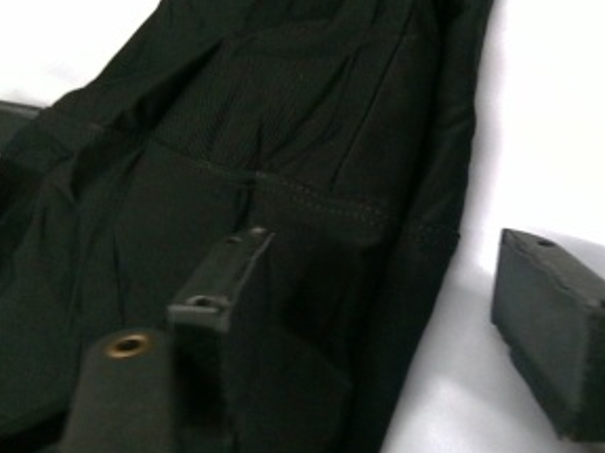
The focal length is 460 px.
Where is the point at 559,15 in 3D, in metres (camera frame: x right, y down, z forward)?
(0.079, -0.065, 0.133)

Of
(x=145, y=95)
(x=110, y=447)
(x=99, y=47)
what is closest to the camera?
(x=110, y=447)

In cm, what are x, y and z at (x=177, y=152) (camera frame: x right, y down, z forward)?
(-4.4, -2.6, 16.5)

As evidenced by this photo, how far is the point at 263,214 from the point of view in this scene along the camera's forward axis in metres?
0.13

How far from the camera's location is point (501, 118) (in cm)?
12.8

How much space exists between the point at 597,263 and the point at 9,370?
191 millimetres

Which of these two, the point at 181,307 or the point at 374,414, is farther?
the point at 374,414

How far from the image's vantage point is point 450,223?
4.60 inches

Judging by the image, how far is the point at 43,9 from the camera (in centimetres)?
31.6

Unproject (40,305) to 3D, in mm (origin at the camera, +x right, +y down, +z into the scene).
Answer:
(-94, 29, 173)

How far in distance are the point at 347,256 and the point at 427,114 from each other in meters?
0.05

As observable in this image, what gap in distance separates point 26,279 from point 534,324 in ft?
0.58

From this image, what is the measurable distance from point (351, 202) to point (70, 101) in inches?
5.56

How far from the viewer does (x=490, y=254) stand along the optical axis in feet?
0.38

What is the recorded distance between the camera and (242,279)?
7.6 cm

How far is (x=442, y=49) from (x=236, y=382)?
0.11 meters

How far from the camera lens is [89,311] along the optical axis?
0.16 metres

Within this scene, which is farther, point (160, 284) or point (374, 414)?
point (160, 284)

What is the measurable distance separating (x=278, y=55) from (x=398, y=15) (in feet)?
0.14

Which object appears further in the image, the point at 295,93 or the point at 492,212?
the point at 295,93

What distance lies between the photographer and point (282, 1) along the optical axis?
173 mm

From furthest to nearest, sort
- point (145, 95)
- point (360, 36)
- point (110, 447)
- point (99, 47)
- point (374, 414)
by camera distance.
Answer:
point (99, 47), point (145, 95), point (360, 36), point (374, 414), point (110, 447)

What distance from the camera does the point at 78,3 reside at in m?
0.29
